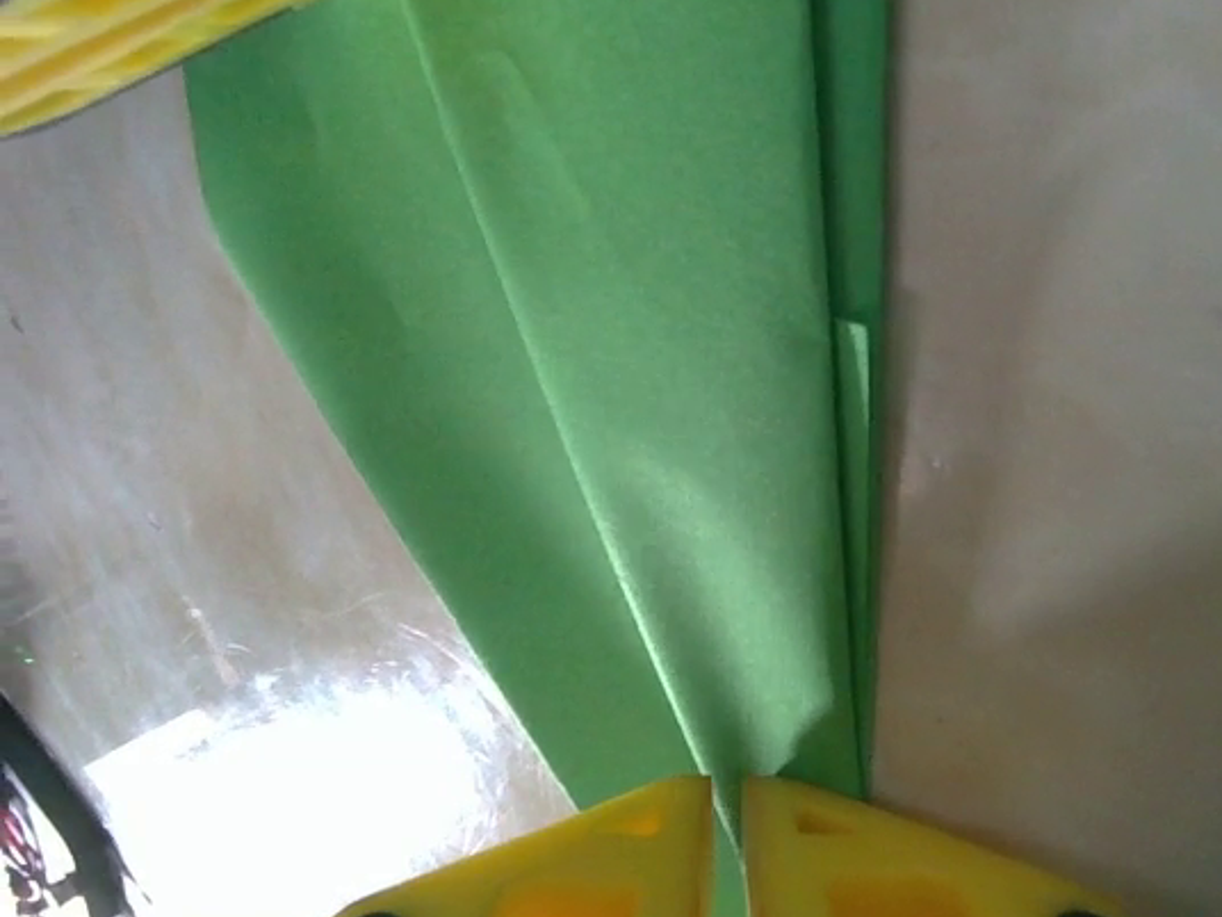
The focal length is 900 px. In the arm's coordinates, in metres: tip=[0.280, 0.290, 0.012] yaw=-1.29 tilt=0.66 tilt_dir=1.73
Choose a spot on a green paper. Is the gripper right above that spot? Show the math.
Green paper: at (514, 176)
Going straight down, the gripper lands at: (748, 809)
Offset right in the picture ≈ -0.022 m
Offset up in the picture ≈ 0.064 m
Picture right, in the arm's axes = (cos(yaw), sin(yaw)) = (cos(-1.29), sin(-1.29)) = (0.277, -0.961)
Picture up, in the arm's axes = (-sin(yaw), cos(yaw)) = (0.961, 0.277)
Move = offset right * picture right + offset up * picture up = -0.022 * (0.277, -0.961) + 0.064 * (0.961, 0.277) = (0.055, 0.039) m
Goal = tip + move = (0.280, 0.290) + (0.055, 0.039) = (0.335, 0.329) m
Length of the move = sqrt(0.055^2 + 0.039^2) = 0.067 m
Lined up (within 0.02 m)? 0.067 >= 0.02, so no
